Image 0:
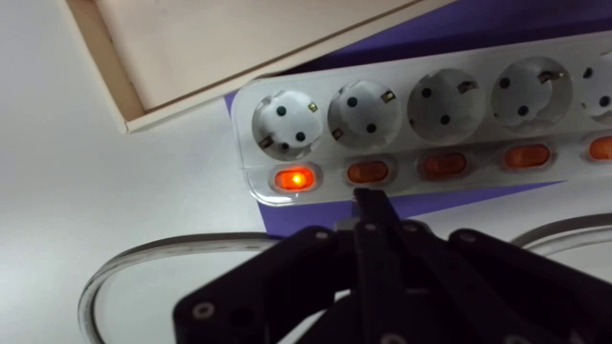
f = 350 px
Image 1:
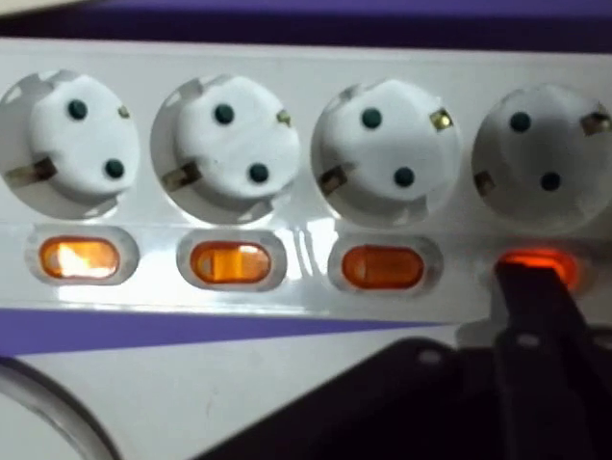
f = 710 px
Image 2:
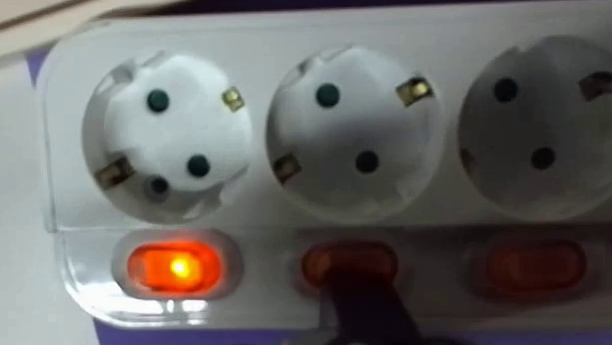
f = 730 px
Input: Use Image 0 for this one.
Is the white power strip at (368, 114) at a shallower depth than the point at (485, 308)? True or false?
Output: False.
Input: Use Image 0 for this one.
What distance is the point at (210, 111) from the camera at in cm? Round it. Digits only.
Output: 23
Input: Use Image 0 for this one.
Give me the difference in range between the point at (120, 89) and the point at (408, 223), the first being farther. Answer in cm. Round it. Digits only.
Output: 9
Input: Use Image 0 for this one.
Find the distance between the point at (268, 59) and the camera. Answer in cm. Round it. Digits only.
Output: 22
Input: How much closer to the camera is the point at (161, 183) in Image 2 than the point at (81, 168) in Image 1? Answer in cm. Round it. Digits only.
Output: 4
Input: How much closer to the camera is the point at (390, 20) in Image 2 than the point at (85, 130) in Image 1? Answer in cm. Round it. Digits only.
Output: 5
